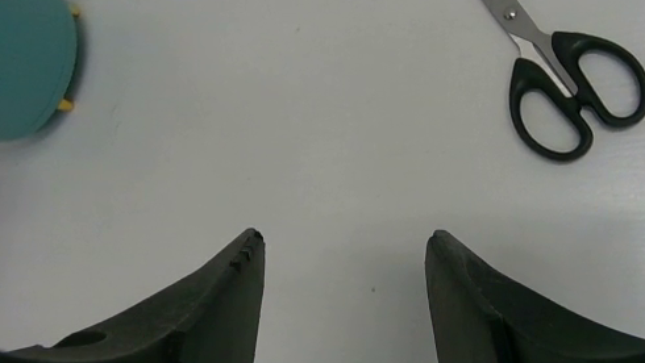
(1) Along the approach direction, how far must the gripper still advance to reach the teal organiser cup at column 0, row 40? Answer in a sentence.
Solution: Measured along the approach axis, the fingertips are short of the teal organiser cup at column 0, row 40 by 24.0 centimetres.
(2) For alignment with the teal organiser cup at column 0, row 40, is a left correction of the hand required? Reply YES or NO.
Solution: YES
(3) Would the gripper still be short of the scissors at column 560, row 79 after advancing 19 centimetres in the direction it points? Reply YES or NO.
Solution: NO
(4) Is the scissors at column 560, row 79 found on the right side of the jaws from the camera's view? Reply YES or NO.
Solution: YES
